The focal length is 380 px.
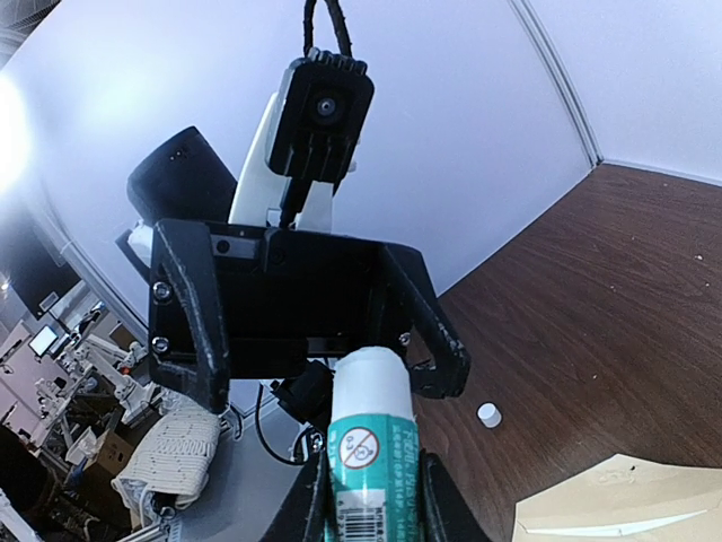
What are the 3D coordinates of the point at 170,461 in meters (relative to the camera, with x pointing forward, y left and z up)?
(0.639, 0.396, -0.390)

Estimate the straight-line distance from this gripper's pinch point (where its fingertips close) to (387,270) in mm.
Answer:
93

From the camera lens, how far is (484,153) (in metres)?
0.726

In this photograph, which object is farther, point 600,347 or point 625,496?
point 600,347

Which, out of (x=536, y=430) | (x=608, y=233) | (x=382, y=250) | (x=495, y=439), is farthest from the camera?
(x=608, y=233)

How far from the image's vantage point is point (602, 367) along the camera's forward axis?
1.287 feet

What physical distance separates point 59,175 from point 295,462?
2.215 ft

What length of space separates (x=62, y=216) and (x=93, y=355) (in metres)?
0.735

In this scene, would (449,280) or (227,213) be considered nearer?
(227,213)

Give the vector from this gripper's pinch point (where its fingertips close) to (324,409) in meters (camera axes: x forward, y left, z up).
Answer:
(0.447, 0.064, -0.153)

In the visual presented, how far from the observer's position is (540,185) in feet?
2.561

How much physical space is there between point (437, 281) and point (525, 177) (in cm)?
29.8

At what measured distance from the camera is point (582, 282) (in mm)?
519

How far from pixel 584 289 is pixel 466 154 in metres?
0.357

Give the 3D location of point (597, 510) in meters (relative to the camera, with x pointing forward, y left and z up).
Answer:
(0.269, -0.221, -0.232)

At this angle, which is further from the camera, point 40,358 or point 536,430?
point 40,358

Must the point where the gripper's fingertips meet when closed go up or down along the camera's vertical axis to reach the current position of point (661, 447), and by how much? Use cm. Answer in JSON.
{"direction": "down", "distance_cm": 12.3}

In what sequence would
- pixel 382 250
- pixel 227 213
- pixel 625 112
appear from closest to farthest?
pixel 382 250 < pixel 227 213 < pixel 625 112

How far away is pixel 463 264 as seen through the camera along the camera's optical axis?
2.585ft

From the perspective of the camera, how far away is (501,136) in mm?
724

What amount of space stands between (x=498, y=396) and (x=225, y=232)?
1.399ft

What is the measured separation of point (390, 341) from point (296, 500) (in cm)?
10.8

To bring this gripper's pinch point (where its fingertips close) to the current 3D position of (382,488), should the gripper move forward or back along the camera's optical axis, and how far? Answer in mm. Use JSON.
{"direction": "back", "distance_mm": 20}

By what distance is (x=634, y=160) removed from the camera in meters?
0.659

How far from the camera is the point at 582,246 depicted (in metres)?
0.578

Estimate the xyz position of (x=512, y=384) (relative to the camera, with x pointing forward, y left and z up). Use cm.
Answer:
(46.5, -19.3, -15.3)

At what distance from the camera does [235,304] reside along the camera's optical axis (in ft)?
0.522
